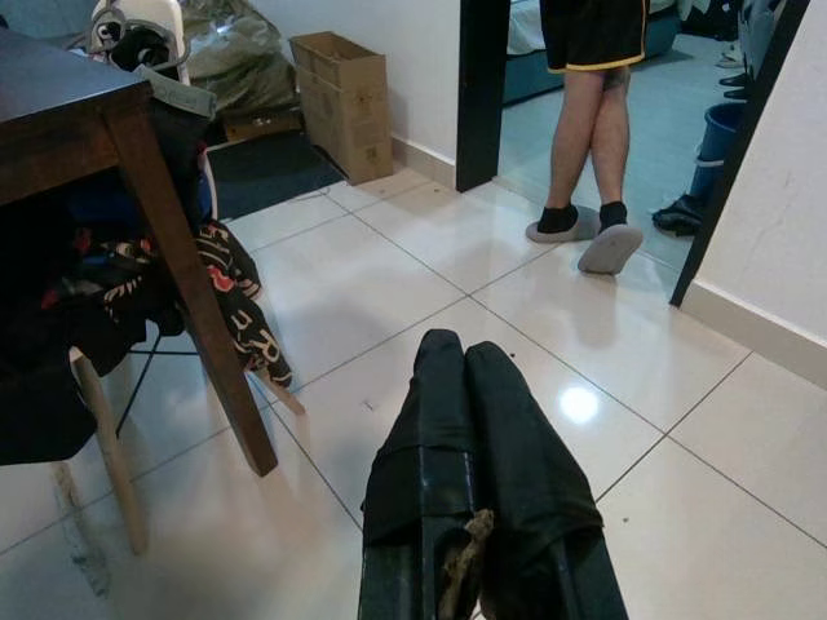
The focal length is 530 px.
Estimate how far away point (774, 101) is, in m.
0.948
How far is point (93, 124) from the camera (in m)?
0.510
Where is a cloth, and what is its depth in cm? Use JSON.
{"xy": [592, 35], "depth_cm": 117.1}
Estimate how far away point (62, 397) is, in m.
0.641
